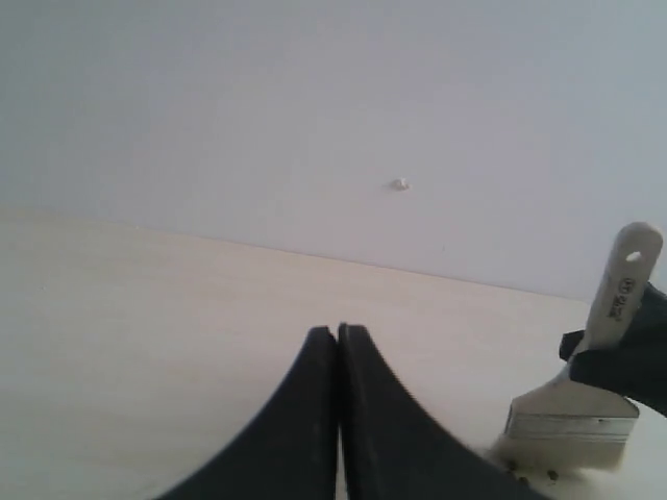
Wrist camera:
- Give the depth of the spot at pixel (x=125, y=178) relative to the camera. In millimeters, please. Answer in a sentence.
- The estimated depth of the spot at pixel (x=125, y=178) from the camera is 701 millimeters.
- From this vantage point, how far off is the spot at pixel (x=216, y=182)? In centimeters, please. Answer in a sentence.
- The range from the camera to the spot at pixel (x=216, y=182) is 70.7 centimeters.
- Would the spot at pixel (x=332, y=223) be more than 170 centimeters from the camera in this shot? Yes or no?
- no
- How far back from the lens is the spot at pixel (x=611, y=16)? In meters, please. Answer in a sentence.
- Seen from the camera, the spot at pixel (x=611, y=16) lies at a depth of 0.637 meters.
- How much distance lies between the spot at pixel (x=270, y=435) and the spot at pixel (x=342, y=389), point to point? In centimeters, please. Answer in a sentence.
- The vector from the spot at pixel (x=270, y=435) to the spot at pixel (x=342, y=389) has a length of 2.4 centimeters.
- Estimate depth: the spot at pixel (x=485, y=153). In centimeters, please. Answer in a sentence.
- The depth of the spot at pixel (x=485, y=153) is 70.3 centimeters.
